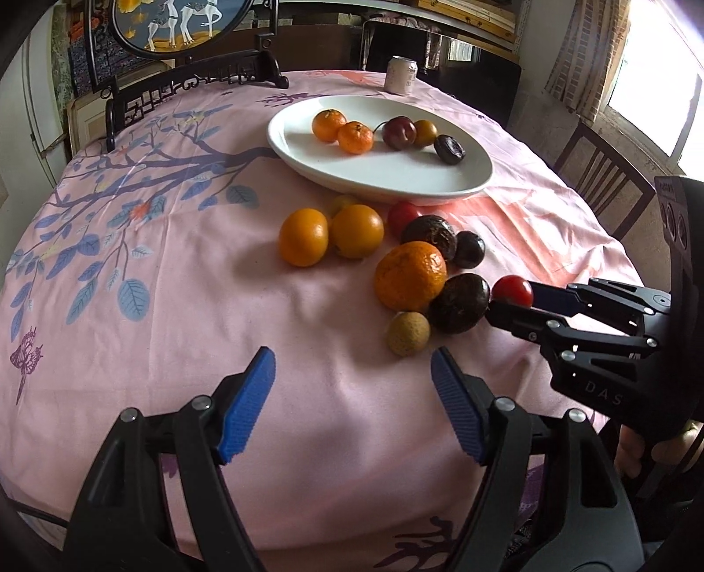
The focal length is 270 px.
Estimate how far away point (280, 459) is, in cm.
10.6
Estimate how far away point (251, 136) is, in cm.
28.3
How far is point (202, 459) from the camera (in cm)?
4.9
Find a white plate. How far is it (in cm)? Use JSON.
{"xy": [385, 175], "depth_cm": 25.1}
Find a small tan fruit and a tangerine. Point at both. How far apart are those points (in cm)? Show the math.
Small tan fruit: at (409, 330), depth: about 14.0 cm
Tangerine: at (412, 275), depth: about 14.3 cm
Difference across the image: about 3.0 cm
Depth difference = 14.3 - 14.0 = 0.3 cm
Straight-line distance = sqrt(difference across the image^2 + depth difference^2) = sqrt(3.0^2 + 0.3^2) = 3.0 cm
